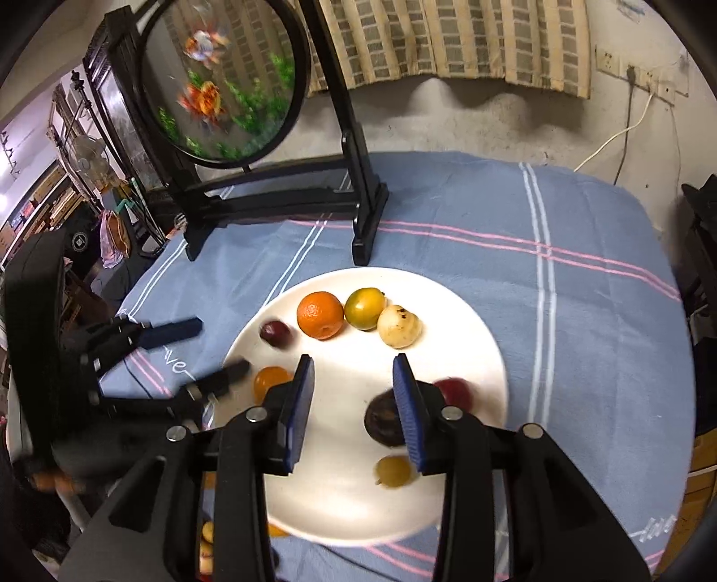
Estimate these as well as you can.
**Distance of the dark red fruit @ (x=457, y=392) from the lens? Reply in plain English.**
That's 7.0 inches.

